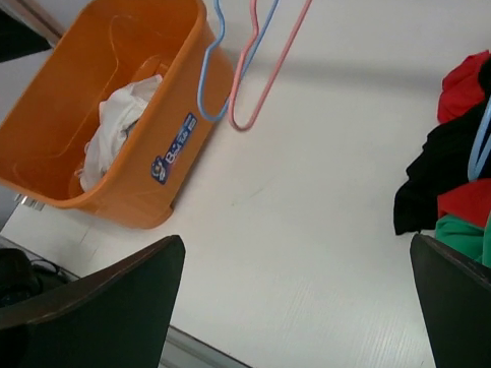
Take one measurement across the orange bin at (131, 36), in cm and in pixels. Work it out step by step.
Physical size: about 29.4 cm
Edges: (46, 63), (204, 140)
Size in the image = sqrt((204 - 46)^2 + (140 - 63)^2) = 176 px
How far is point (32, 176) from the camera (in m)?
0.655
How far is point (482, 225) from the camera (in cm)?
42.3
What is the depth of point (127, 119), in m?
0.618
